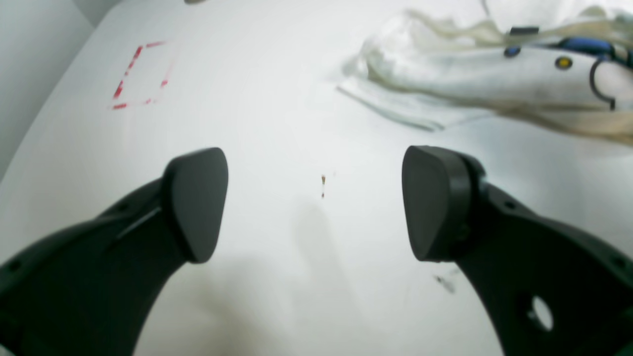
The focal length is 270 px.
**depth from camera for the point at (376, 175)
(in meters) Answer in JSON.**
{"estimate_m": 0.236}

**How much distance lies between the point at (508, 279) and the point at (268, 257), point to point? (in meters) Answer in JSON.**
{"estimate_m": 0.183}

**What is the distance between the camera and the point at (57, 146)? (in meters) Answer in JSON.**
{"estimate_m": 0.391}

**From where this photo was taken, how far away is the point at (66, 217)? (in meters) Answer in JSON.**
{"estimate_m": 0.301}

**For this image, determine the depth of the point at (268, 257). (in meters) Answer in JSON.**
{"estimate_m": 0.221}

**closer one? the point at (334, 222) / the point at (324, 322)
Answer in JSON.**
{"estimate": "point at (324, 322)"}

